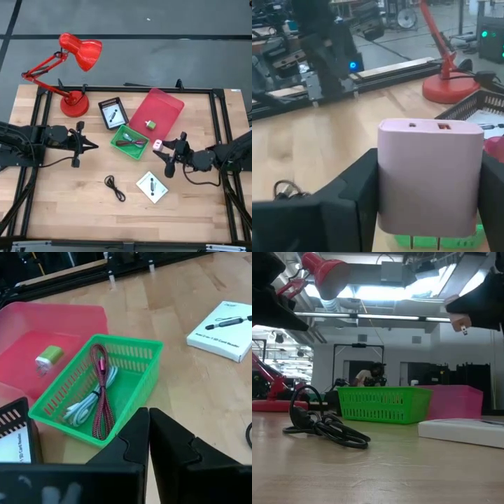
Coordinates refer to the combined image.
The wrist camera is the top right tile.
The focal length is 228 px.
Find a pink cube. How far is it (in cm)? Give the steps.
Location: (430, 176)
Edge pixels: (425, 236), (431, 119)
Span in the image = sqrt((431 - 425)**2 + (236 - 119)**2) = 117 px
Physical span ~ 4.7 cm
Distance = focal length * physical span / span in the image = 228 * 4.7 / 117 = 9.2 cm
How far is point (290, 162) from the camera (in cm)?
40.1
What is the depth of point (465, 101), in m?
0.438
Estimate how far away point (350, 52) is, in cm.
35.3
